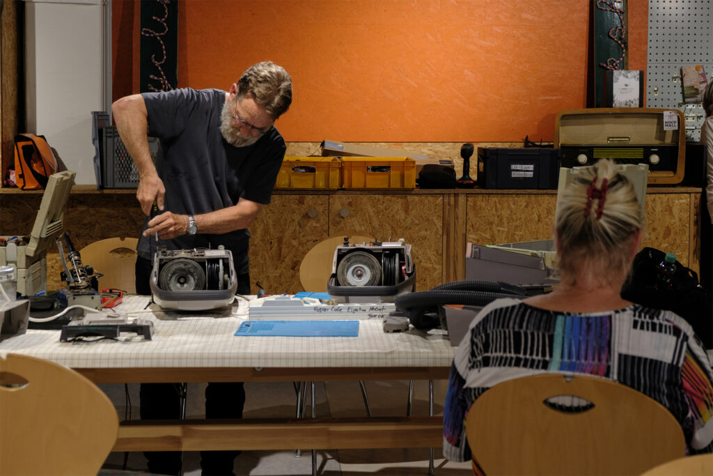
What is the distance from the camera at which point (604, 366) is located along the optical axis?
1309mm

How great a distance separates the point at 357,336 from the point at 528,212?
265cm

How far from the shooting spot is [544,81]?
16.5ft

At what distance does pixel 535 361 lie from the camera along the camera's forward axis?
134cm

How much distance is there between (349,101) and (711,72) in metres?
2.58

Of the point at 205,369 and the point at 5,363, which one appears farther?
the point at 205,369

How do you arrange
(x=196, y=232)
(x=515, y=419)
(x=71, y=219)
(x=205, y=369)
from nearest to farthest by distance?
(x=515, y=419) → (x=205, y=369) → (x=196, y=232) → (x=71, y=219)

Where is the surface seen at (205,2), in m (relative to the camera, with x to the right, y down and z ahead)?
(-1.03, -1.61, 4.85)

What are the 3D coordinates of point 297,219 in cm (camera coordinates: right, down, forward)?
(-36, -12, 438)

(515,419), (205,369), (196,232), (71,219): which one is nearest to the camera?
(515,419)

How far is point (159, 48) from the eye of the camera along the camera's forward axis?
4703 millimetres

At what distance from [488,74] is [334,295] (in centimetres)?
313

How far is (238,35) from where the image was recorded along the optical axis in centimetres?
488

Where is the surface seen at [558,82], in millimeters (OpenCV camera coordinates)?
(1435, -1101, 5031)

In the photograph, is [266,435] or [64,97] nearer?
[266,435]

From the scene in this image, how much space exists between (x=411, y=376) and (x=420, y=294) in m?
0.24

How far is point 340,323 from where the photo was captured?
223 centimetres

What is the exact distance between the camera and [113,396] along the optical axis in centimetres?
377

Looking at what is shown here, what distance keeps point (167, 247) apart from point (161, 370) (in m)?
1.01

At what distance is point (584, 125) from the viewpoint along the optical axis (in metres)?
4.54

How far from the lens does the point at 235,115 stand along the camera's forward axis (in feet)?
8.89

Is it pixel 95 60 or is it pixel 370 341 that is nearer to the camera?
pixel 370 341

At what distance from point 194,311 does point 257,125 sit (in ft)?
2.56
